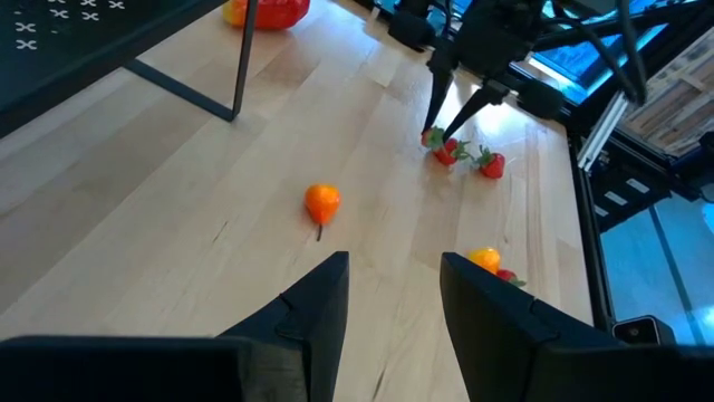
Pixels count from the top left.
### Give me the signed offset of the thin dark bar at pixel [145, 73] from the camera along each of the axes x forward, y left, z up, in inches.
(13.9, 8.3, 5.1)

